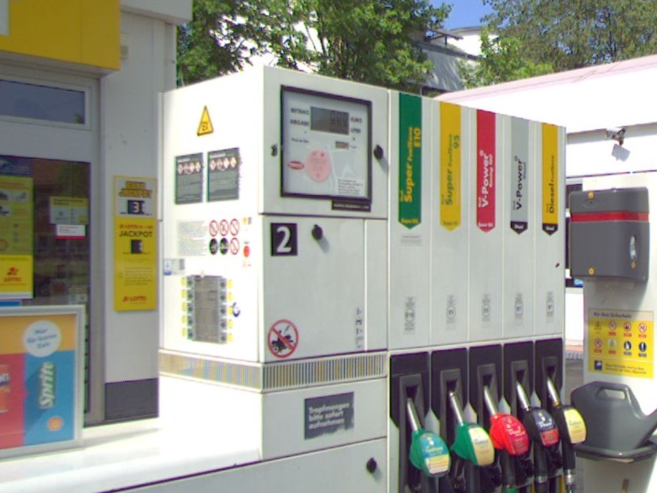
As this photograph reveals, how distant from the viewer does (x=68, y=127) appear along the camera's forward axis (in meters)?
7.46

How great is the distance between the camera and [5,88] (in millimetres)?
8482

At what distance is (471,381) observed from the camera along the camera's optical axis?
1092 cm

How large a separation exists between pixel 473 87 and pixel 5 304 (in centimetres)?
1826

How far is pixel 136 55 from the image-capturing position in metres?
7.78

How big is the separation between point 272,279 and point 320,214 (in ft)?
0.76

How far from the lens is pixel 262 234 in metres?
2.19

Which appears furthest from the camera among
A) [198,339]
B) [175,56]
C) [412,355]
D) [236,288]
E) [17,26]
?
[412,355]

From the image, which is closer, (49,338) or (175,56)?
(49,338)

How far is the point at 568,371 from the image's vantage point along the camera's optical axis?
11.4 meters

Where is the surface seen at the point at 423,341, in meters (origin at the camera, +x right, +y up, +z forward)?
(1.79, -1.72, 15.76)

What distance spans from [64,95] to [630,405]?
6373 millimetres

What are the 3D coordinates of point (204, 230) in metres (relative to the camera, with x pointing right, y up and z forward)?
(-0.32, 0.04, 2.38)

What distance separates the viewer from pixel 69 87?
7446 millimetres

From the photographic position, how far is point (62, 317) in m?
2.12

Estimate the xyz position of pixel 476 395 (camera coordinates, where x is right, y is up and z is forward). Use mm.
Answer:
(1689, -1642, 9528)

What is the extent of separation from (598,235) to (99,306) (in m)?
13.6

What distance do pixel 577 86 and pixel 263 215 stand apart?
12.8 m

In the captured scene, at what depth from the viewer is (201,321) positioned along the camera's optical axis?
7.82 ft

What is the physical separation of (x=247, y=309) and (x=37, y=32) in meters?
5.44

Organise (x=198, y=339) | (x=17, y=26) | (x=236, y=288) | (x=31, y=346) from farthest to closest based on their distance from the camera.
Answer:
1. (x=17, y=26)
2. (x=198, y=339)
3. (x=236, y=288)
4. (x=31, y=346)

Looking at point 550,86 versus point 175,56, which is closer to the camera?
point 175,56

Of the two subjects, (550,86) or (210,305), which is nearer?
(210,305)
